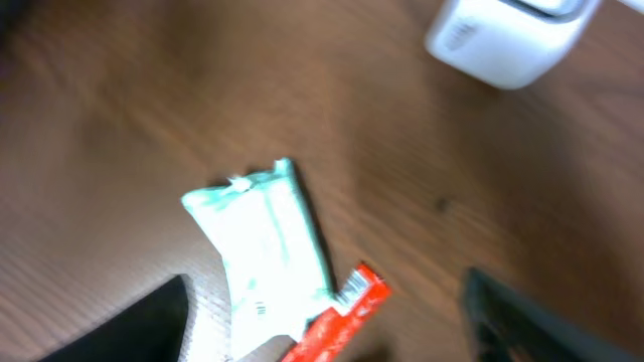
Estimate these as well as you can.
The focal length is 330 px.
> Is the red snack packet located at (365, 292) on the gripper's right or left side?
A) right
B) left
A
> Determine the axial distance between the fingertips and the red snack packet.
A) 545 mm
B) 127 mm
C) 263 mm
B
> Is the package located at (252, 216) less than 120 mm away from the gripper tips or not?
A) No
B) Yes
A
